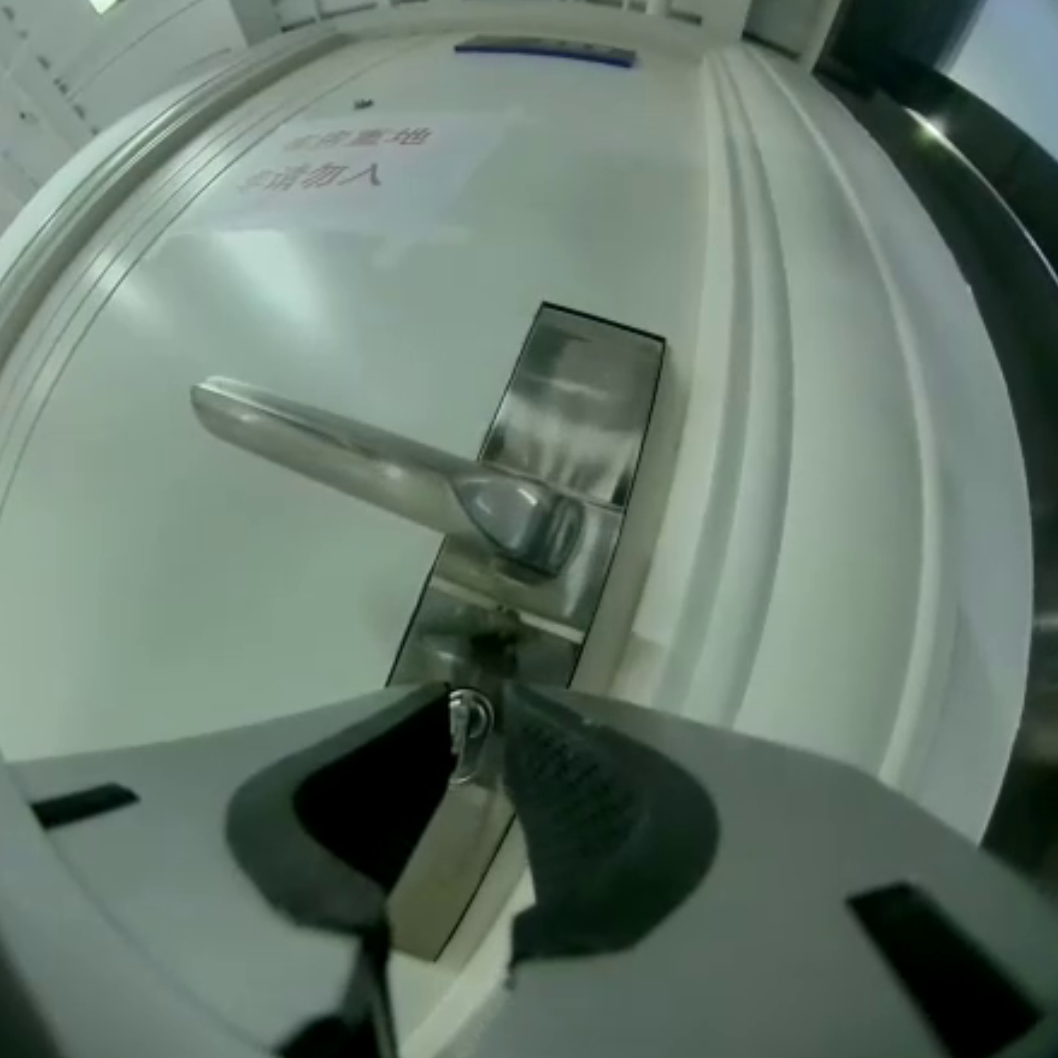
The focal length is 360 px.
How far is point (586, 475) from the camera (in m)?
0.151
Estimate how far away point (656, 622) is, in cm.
12.2
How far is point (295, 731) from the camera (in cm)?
6.2
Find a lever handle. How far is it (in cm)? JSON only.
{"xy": [512, 516], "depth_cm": 9.4}
